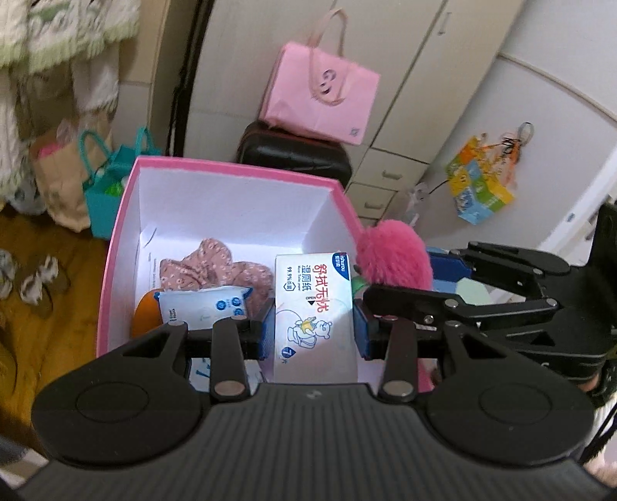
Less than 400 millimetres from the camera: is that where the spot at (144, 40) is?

No.

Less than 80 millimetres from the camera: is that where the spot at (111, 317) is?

No.

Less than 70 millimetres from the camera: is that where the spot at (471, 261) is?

No.

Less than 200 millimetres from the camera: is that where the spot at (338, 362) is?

Yes.

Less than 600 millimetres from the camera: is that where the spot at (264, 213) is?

Yes.

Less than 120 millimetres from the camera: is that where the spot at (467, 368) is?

Yes.

